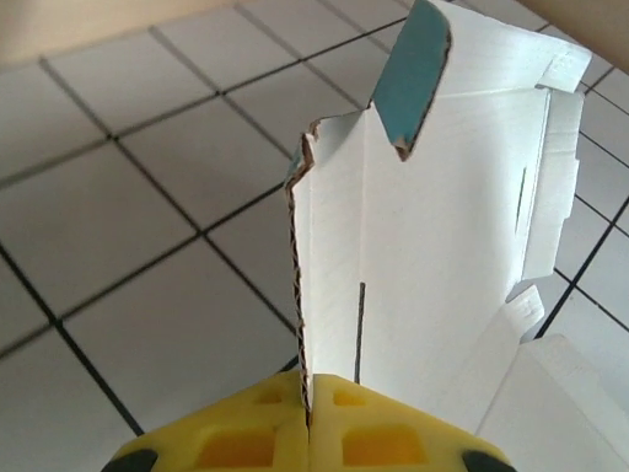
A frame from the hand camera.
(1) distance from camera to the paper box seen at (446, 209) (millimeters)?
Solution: 188 millimeters
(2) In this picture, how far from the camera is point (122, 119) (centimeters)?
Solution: 34.8 centimeters
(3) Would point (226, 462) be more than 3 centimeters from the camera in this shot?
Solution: Yes
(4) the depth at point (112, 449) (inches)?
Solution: 9.0 inches
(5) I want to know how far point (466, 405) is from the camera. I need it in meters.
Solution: 0.284 meters
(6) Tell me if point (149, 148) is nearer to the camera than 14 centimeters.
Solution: No
